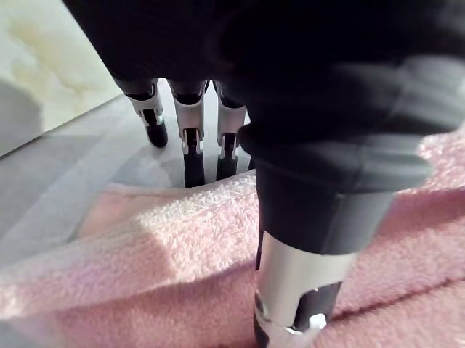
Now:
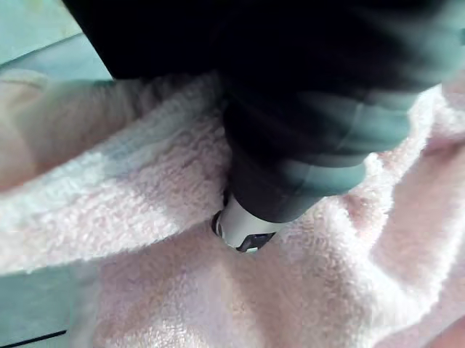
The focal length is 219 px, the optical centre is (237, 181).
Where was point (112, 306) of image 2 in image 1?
out of view
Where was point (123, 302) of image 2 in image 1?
out of view
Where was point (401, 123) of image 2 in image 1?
moved
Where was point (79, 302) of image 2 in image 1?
out of view
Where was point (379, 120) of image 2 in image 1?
moved
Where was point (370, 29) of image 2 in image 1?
on the gripper
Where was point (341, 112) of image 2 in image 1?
on the gripper
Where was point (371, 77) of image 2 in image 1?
on the gripper
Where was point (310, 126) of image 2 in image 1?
on the gripper
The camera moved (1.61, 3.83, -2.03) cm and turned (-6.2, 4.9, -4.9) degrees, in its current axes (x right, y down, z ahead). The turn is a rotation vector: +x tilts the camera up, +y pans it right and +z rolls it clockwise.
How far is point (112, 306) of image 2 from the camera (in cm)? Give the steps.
In image 1: out of view, so can't triangulate
Depth: about 10.5 cm
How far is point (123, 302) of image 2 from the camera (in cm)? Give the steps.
In image 1: out of view, so can't triangulate
Depth: about 10.4 cm
